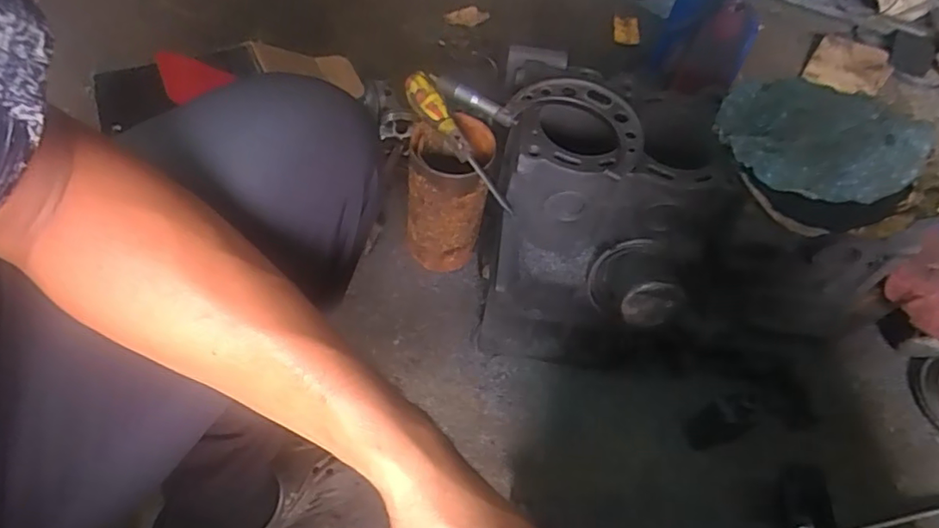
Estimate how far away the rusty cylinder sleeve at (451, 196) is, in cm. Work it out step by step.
Opposite edges: (457, 112), (444, 272)
Actual size ≈ 20.3 cm
Size in the image = √((457 − 444)² + (272 − 112)²) = 161 px
Focal length ≈ 580 px
Distance from the camera = focal length × actual size / size in the image = 580 × 20.3 / 161 = 73.1 cm
